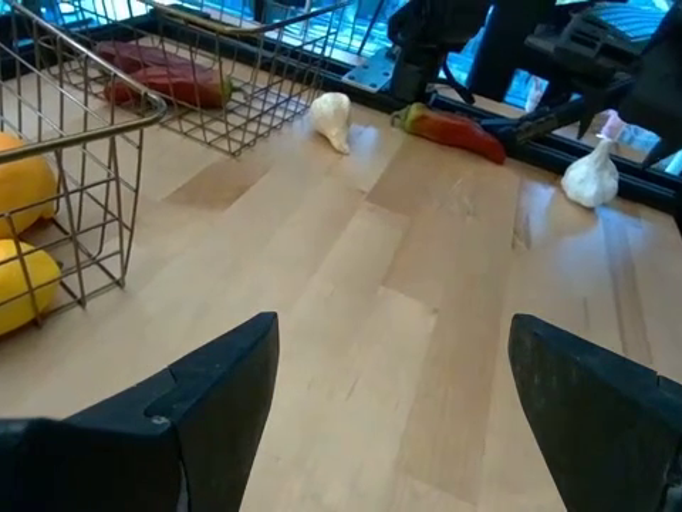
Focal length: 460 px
- Does the camera see the spot at (300, 248) at a greater distance than the spot at (212, 104)? Answer yes or no.
- no
- How far would I have to move to get from the spot at (203, 184) to the spot at (168, 59) in a straight line?
- Best guess: 207 mm.
- Roughly how far is the spot at (300, 248) from the spot at (392, 30) in the actual scene?
- approx 339 mm
- does the spot at (472, 450) sit closer to the lens than the spot at (392, 30) does
Answer yes or no.
- yes
